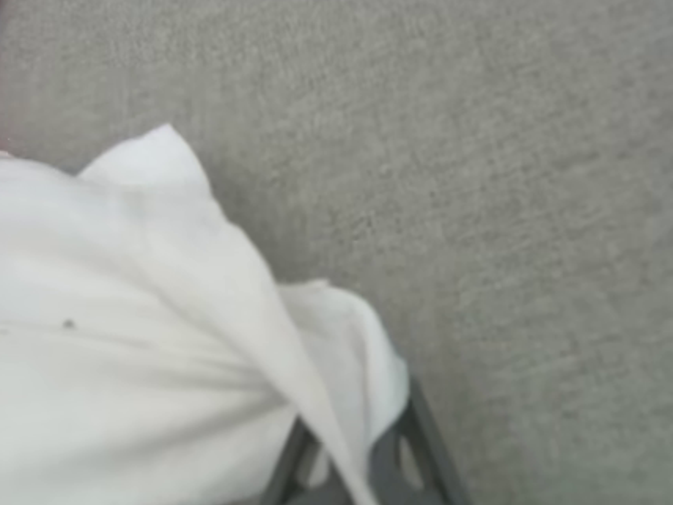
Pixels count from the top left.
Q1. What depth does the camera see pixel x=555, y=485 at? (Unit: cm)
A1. 11

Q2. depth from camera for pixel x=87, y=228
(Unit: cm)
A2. 14

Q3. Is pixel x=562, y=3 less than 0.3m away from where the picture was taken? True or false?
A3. true

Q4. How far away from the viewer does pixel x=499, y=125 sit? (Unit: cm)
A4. 15

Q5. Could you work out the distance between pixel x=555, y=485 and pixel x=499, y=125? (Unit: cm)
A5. 7

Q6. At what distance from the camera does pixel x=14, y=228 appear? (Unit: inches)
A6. 6

